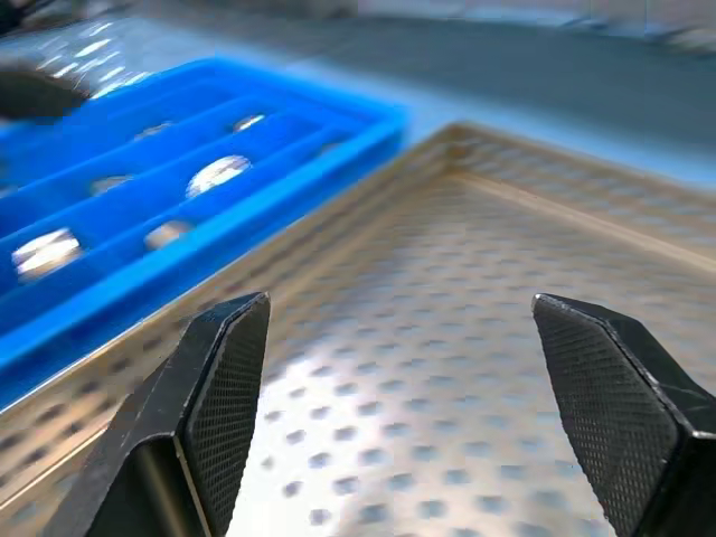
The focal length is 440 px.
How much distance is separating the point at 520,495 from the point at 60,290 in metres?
0.22

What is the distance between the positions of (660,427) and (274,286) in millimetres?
188

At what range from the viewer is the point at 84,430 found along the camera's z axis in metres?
0.17

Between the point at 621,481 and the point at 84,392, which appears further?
the point at 84,392

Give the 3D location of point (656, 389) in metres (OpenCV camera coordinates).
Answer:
(0.044, 0.017, 0.063)

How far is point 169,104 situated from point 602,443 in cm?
39.6

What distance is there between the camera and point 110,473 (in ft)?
0.18

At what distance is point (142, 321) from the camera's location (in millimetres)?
176

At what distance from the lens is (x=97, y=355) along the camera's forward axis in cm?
16.5

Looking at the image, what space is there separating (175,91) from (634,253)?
0.36 m

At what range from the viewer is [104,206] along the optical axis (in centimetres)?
25.7

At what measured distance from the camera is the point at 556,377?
9.2 cm

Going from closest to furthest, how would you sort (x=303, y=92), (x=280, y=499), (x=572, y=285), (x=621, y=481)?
(x=621, y=481), (x=280, y=499), (x=572, y=285), (x=303, y=92)

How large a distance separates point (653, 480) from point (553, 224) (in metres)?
0.23

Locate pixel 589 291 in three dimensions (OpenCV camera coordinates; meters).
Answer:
(0.122, 0.011, 0.225)

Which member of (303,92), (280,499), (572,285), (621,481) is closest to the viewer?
(621,481)

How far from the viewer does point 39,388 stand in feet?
0.51

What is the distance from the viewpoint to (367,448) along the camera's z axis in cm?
17.4

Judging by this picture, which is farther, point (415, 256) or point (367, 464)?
point (415, 256)

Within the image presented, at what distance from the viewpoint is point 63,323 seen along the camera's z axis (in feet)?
0.52

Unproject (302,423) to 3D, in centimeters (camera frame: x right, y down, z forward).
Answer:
(-2.1, 6.4, 18.3)

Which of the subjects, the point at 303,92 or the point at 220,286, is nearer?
the point at 220,286

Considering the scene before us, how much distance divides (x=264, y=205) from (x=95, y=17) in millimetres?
971
